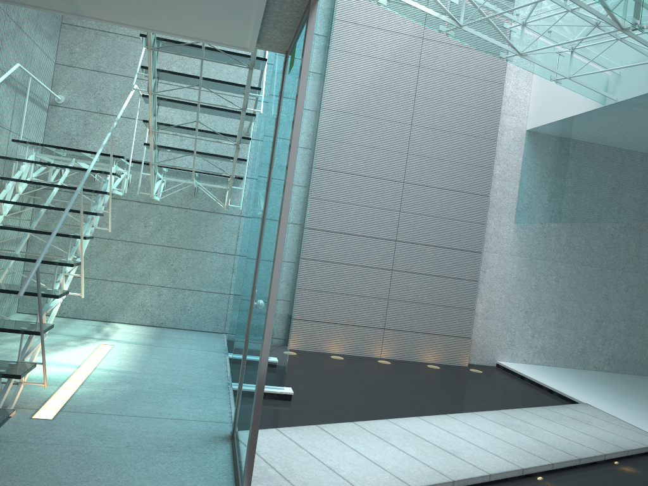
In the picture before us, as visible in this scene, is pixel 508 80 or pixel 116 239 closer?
pixel 116 239

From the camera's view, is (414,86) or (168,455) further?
(414,86)

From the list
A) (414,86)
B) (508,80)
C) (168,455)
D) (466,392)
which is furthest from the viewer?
(508,80)

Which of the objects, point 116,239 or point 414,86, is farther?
point 414,86

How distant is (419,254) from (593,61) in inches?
96.2

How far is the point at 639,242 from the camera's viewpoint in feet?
22.0

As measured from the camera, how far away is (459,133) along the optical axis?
6.05 m

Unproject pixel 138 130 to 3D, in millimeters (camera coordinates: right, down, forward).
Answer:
(-1838, -923, 5570)

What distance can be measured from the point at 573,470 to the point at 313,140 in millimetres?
2656

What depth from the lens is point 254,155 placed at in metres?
4.77

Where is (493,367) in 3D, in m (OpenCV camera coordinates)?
(1.88, 1.60, 6.21)

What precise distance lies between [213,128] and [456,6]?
2.73 metres

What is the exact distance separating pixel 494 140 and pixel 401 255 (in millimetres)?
1654

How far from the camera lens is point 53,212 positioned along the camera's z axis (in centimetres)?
541

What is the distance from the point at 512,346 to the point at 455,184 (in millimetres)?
1982

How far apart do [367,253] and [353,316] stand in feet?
2.18

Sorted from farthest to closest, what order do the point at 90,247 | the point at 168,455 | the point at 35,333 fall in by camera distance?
the point at 90,247, the point at 35,333, the point at 168,455

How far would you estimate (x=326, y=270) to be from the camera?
576 centimetres

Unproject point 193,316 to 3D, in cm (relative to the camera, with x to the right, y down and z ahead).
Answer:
(-131, 94, 567)

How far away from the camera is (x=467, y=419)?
383cm

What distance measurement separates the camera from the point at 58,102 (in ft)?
17.8

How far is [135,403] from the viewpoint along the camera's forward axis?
10.6ft

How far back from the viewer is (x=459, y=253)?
6.04 m
